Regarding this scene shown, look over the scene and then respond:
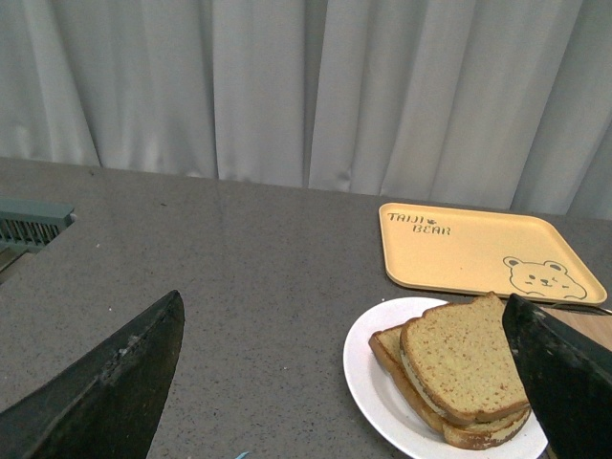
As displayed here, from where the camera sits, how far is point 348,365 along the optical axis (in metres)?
0.377

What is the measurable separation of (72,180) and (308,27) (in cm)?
53.7

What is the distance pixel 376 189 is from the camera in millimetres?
750

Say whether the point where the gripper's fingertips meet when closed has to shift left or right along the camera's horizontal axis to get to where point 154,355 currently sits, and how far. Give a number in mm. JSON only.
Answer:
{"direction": "left", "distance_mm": 43}

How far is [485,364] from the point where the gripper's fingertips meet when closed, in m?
0.304

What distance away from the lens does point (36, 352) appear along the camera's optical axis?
409 millimetres

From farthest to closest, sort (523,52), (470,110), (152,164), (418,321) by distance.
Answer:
(152,164)
(470,110)
(523,52)
(418,321)

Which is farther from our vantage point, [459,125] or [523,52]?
[459,125]

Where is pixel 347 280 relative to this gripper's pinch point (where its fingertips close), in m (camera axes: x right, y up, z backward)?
(0.049, -0.045, -0.434)

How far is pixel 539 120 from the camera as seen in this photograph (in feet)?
2.112

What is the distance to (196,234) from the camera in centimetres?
61.3

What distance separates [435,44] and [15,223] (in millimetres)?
744

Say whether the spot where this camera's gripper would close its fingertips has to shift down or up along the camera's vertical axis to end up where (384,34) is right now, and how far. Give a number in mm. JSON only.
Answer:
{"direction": "up", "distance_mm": 335}

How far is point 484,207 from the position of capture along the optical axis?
0.742 metres

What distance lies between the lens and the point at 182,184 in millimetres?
760

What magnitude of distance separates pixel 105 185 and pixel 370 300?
56.0 centimetres

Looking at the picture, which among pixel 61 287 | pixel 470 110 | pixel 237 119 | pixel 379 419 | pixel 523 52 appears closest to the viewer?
pixel 379 419

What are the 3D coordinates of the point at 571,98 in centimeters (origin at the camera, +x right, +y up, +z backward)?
(44.7, 23.1, -63.6)

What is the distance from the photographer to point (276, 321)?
463 millimetres

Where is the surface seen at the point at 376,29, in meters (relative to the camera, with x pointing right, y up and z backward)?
(0.112, 0.325, -0.599)

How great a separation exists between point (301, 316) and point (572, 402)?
1.333 ft

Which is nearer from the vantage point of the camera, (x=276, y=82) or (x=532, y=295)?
(x=532, y=295)

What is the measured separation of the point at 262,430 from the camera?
34.8 centimetres

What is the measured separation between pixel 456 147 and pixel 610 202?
327 mm

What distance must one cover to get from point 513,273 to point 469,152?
0.239 metres

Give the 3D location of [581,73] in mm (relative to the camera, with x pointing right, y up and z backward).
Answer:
(448, 263, -614)

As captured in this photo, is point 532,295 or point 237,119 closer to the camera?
point 532,295
